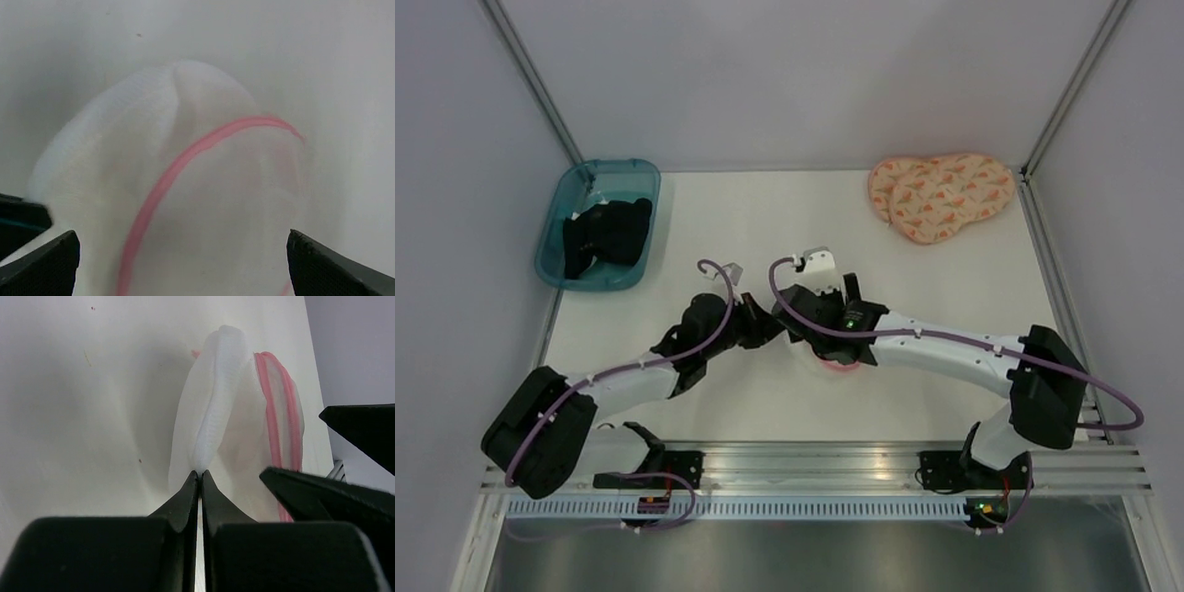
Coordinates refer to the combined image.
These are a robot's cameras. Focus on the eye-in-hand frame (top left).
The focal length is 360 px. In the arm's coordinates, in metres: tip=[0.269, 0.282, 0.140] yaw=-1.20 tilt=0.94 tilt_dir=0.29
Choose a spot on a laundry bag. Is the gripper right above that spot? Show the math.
Laundry bag: pixel (168, 134)
Spot straight below the gripper: (163, 227)
Error right in the picture ~ 0.004 m
Error up in the picture ~ 0.070 m
Picture right, in the arm's axes = (cos(yaw), sin(yaw)) = (cos(-1.20), sin(-1.20)) = (0.362, -0.932)
Picture up, in the arm's axes = (-sin(yaw), cos(yaw)) = (0.932, 0.362)
Move = error right * picture right + error up * picture up = 0.004 * (0.362, -0.932) + 0.070 * (0.932, 0.362) = (0.067, 0.022) m
New position = tip + move = (0.269, 0.282) + (0.067, 0.022) = (0.336, 0.304) m
Length of the move = sqrt(0.067**2 + 0.022**2) = 0.071 m
Lined up (within 0.02 m)? 0.071 >= 0.02, so no
